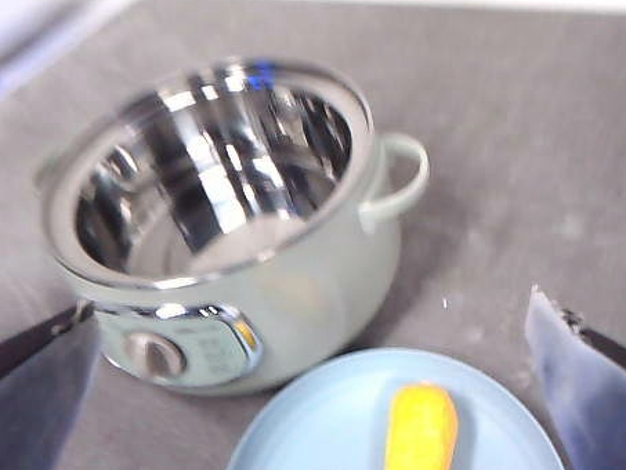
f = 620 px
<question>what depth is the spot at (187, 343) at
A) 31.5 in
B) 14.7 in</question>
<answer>B) 14.7 in</answer>
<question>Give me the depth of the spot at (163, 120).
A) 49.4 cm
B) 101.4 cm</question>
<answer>A) 49.4 cm</answer>
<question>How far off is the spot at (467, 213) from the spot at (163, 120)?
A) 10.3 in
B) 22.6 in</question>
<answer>A) 10.3 in</answer>
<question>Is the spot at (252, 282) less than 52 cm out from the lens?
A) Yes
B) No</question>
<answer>A) Yes</answer>
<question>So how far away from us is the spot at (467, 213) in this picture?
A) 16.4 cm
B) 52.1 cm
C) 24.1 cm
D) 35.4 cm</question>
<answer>B) 52.1 cm</answer>
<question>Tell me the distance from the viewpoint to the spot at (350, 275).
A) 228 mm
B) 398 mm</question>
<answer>B) 398 mm</answer>
